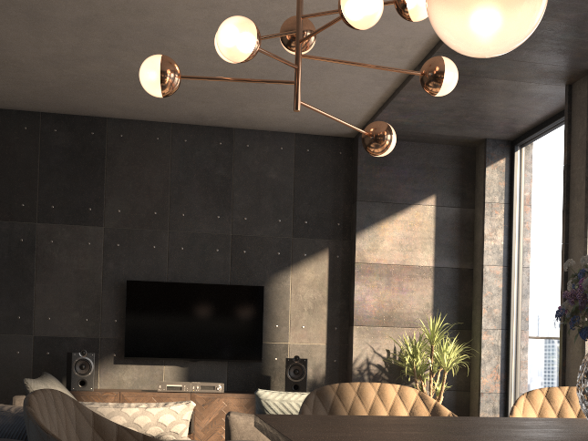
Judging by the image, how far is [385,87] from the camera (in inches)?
260

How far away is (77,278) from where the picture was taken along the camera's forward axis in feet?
24.5

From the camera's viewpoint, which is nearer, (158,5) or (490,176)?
(158,5)

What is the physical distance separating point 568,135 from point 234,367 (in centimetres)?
361

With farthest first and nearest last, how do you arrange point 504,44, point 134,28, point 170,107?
point 170,107
point 134,28
point 504,44

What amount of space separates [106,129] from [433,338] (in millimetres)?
3562

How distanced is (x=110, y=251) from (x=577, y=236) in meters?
4.13

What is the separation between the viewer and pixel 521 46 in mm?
5529

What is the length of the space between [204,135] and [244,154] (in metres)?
0.41

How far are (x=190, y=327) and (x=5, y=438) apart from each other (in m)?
4.77

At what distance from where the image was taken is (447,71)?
403 centimetres

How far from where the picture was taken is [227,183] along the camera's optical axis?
7.82 meters

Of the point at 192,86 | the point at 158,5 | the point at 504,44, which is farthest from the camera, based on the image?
the point at 192,86

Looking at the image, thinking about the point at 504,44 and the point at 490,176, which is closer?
the point at 504,44

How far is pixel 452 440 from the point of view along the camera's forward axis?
4.45ft

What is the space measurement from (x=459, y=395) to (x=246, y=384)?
2.07 metres

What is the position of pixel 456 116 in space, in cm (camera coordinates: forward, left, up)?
(710, -140, 89)

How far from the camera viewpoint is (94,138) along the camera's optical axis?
7.69m

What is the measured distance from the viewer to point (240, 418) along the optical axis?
2.96 meters

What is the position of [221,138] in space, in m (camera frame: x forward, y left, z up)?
(7.87, 0.69, 0.76)

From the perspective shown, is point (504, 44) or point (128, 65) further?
point (128, 65)

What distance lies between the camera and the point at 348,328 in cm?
778

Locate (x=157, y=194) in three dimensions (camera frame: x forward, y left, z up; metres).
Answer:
(7.70, 1.27, 0.23)
